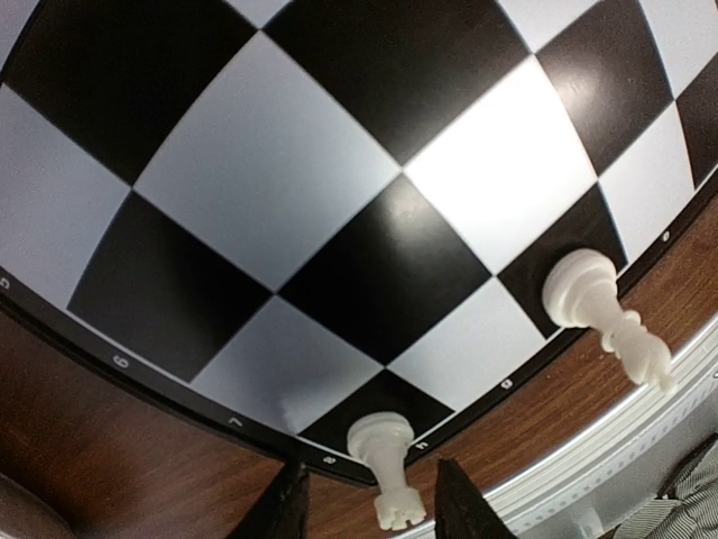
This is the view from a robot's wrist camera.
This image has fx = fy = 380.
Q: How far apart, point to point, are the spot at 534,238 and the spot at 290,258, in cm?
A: approx 4.9 centimetres
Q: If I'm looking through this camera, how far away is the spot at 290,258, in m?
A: Roughly 0.065 metres.
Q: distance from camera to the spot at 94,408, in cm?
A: About 9.3 centimetres from the camera.
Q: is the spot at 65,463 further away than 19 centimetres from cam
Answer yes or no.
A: No.
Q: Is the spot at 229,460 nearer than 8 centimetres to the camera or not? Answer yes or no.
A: No.
